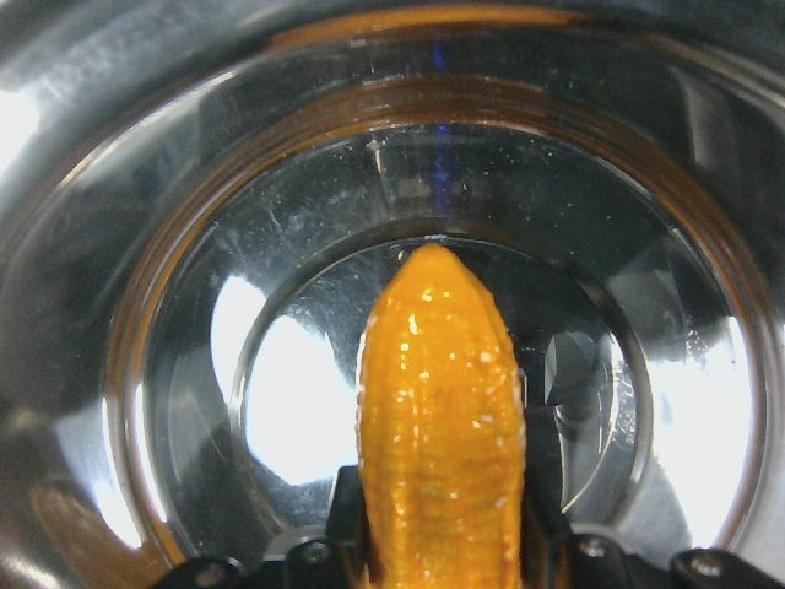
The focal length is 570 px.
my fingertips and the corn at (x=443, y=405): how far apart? 45 millimeters
